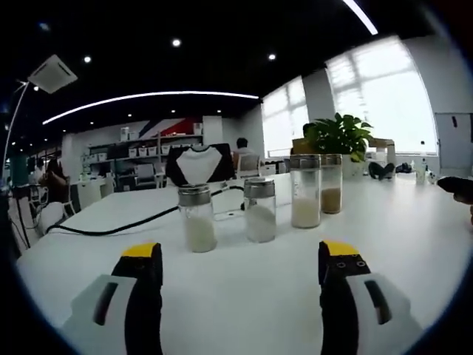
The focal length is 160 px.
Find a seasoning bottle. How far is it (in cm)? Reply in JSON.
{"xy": [260, 195], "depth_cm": 20.7}
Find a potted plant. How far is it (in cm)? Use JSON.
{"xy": [344, 136], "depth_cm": 65.8}
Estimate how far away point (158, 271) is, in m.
0.078
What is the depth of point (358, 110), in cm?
172.4
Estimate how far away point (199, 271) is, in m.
0.147
